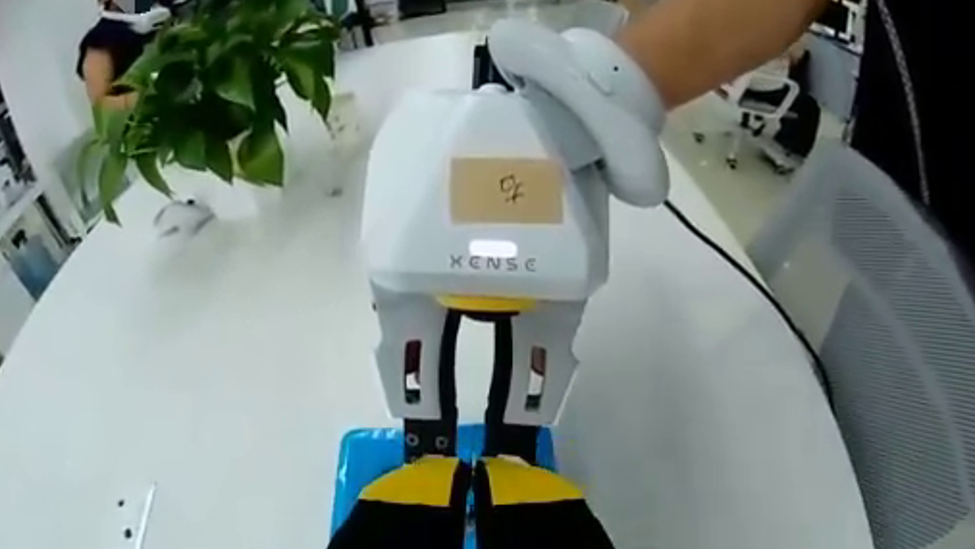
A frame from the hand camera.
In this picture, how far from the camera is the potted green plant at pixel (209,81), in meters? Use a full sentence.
The camera sees the potted green plant at pixel (209,81) at a depth of 0.324 meters.
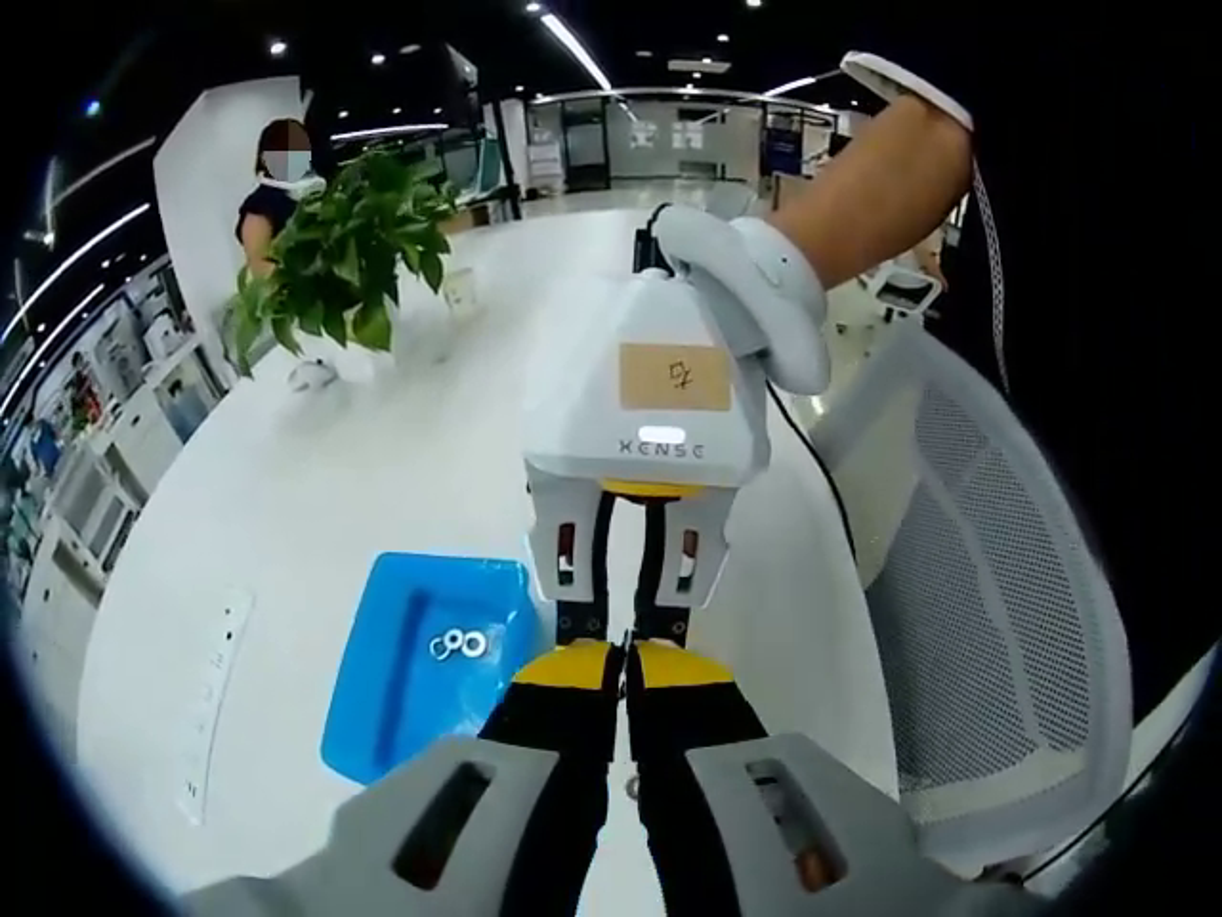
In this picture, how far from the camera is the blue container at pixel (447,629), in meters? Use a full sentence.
The camera sees the blue container at pixel (447,629) at a depth of 0.267 meters.
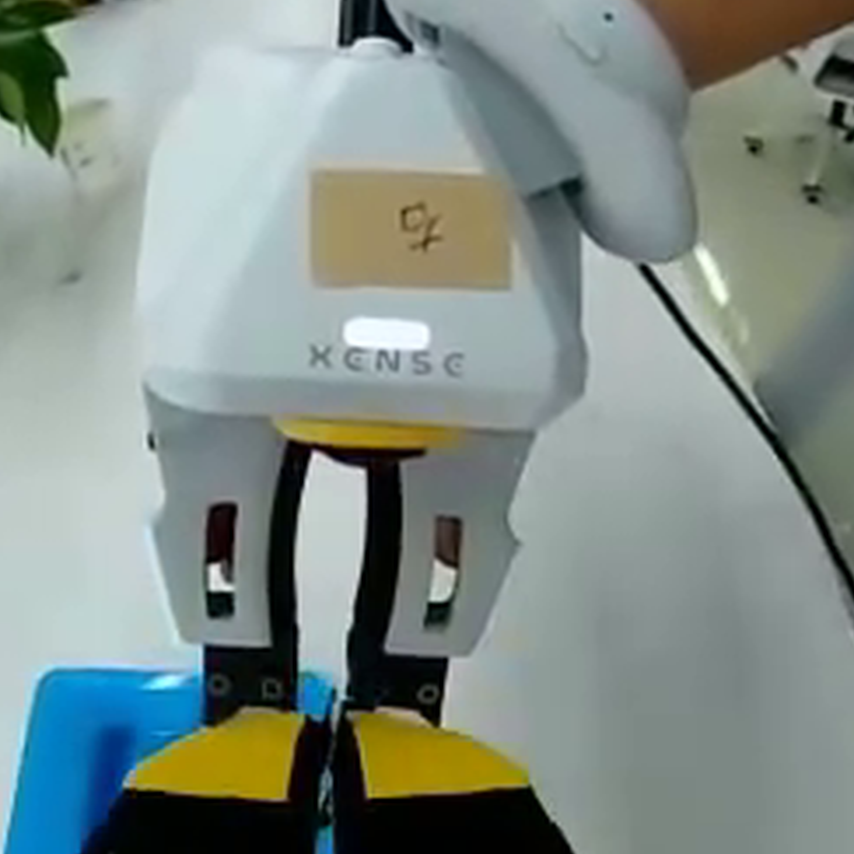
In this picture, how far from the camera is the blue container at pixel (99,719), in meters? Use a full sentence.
The camera sees the blue container at pixel (99,719) at a depth of 0.291 meters.
